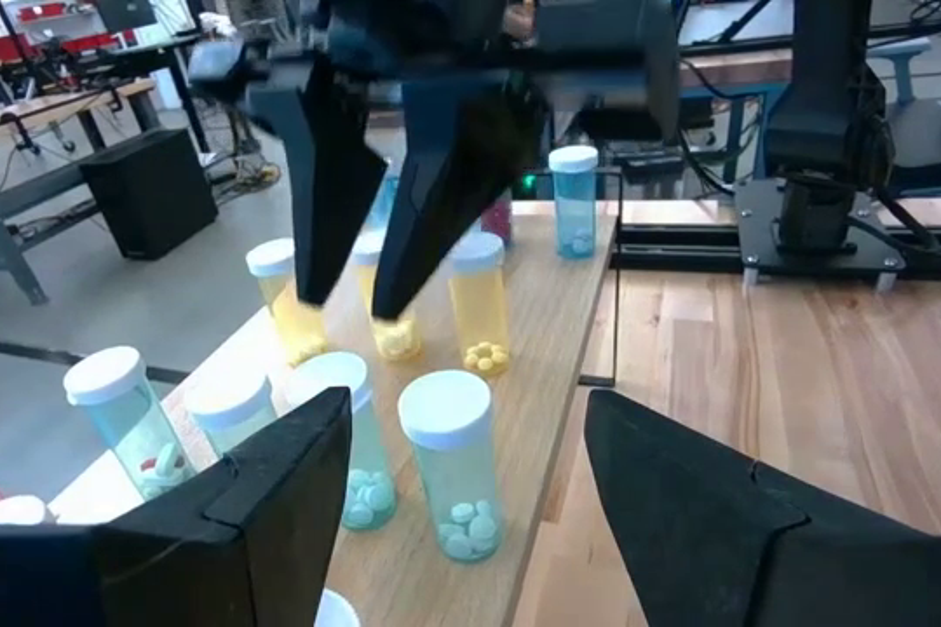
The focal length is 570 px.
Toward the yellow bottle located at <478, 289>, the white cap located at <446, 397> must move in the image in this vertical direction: up.
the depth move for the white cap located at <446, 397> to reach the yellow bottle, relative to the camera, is farther
